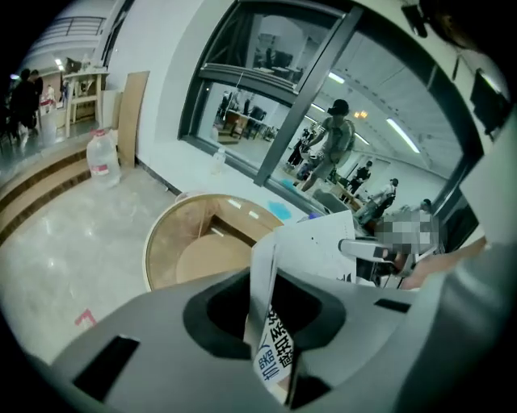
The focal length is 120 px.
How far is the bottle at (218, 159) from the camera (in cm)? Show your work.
True span ≈ 17.0 cm
Edge pixels: (217, 173), (220, 147)
Span in pixels = √((220 − 217)² + (173 − 147)²) = 26 px
Depth = focal length × true span / span in pixels = 120 × 17.0 / 26 = 78.5 cm
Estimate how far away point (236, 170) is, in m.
0.985
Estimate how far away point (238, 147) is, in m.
3.040
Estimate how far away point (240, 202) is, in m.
0.644
